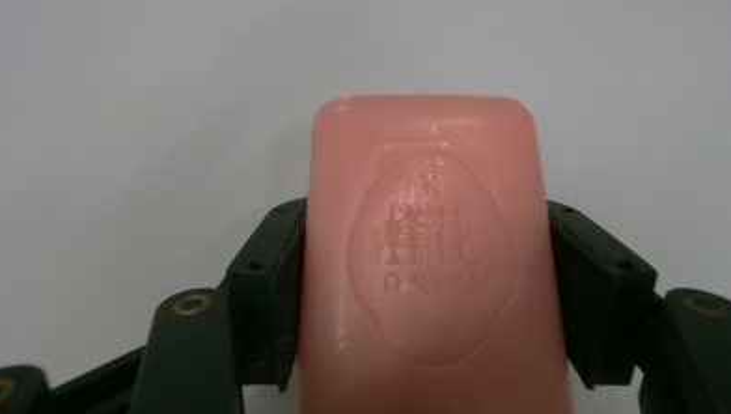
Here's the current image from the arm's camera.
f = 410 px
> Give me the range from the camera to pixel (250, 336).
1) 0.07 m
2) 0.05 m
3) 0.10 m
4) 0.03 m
1)
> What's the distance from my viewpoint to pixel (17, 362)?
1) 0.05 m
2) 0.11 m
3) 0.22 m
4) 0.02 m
2)
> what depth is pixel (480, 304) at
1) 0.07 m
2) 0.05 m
1)
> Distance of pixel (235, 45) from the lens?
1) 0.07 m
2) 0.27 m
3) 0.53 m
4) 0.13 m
4)
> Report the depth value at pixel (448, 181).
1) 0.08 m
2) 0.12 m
1)
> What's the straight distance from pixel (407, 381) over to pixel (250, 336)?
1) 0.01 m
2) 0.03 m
2)
